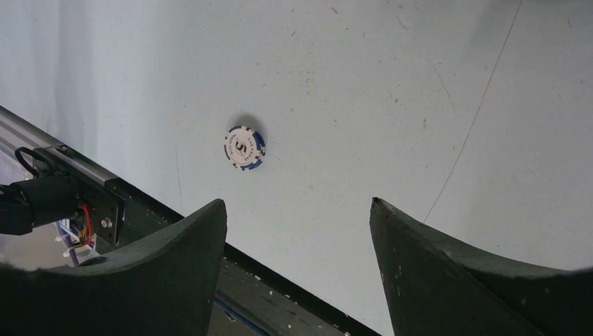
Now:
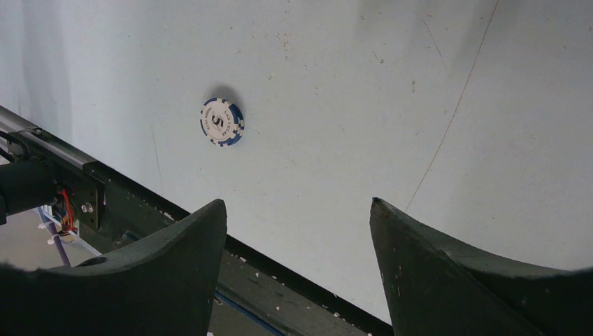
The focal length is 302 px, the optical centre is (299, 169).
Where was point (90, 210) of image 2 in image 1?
[109, 225]
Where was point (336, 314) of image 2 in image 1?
[347, 334]
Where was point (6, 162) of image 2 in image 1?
[31, 176]
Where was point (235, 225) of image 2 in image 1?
[251, 244]
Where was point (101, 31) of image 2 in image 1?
[134, 60]
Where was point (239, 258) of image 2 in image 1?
[254, 276]
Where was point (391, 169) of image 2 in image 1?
[403, 197]
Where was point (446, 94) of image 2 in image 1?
[454, 132]
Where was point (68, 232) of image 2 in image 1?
[85, 245]
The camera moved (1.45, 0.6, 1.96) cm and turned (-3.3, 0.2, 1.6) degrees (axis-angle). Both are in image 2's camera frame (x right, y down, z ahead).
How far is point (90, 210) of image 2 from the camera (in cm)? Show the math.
Match in image 1: (109, 225)
Lens distortion: small
Without the rotation = (109, 225) rotated by (3.3, -0.2, -1.6) degrees = (111, 213)
Shift in x = 111 - 90 = 21 px
Pixels from centre = 111 - 299 = -188 px
Depth = (focal length · move right - pixels from centre · move ahead) / shift = (302 · 1.45 - (-188) · 1.96) / 21 = (437.9 - (-368.48)) / 21 = 806.38 / 21 = 38.4 cm
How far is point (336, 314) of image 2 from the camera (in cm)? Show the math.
Match in image 1: (347, 334)
Lens distortion: small
Without the rotation = (347, 334) rotated by (3.3, -0.2, -1.6) degrees = (349, 311)
Shift in x = 349 - 336 = 13 px
Pixels from centre = 349 - 299 = 50 px
Depth = (focal length · move right - pixels from centre · move ahead) / shift = (302 · 1.45 - 50 · 1.96) / 13 = (437.9 - 98) / 13 = 339.9 / 13 = 26.1 cm
